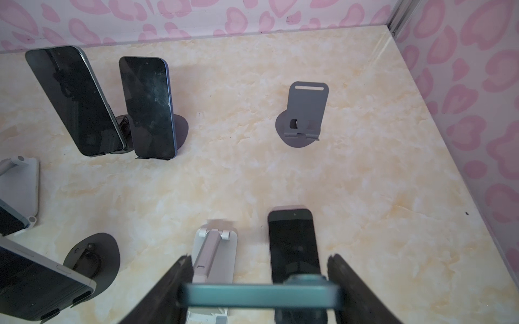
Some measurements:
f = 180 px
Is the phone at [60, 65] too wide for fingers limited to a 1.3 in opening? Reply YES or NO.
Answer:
YES
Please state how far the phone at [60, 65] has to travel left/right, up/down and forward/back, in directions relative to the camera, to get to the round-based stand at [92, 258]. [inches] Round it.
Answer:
Right 1 in, down 10 in, forward 1 in
